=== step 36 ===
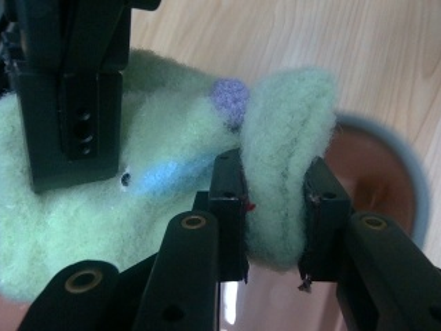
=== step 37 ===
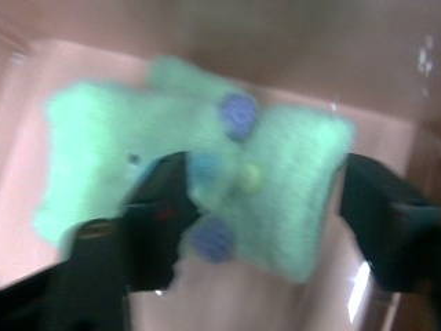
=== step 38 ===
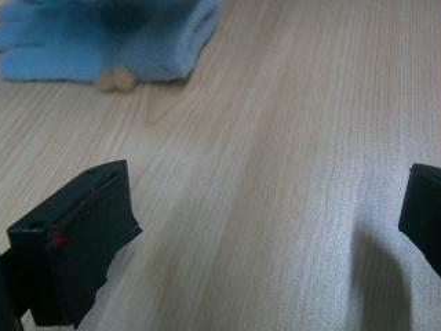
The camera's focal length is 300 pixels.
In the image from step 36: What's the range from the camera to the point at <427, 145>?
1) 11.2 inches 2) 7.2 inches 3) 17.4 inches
2) 7.2 inches
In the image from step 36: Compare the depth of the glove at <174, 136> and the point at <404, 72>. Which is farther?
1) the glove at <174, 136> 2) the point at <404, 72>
2) the point at <404, 72>
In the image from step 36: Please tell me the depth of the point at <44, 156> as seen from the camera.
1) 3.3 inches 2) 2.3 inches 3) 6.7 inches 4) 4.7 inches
1) 3.3 inches
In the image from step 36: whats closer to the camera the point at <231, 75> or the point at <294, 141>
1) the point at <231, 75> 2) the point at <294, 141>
2) the point at <294, 141>
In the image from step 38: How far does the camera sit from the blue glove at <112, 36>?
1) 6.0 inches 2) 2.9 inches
1) 6.0 inches
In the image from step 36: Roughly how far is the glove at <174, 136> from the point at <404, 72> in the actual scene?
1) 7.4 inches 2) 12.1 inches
1) 7.4 inches
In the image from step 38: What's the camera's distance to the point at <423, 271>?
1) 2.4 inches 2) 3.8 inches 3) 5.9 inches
2) 3.8 inches
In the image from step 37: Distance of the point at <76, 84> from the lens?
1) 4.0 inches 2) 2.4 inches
1) 4.0 inches
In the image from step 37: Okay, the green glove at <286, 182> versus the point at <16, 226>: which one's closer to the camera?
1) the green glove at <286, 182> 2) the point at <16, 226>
1) the green glove at <286, 182>
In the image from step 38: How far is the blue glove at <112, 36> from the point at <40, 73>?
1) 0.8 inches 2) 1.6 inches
2) 1.6 inches
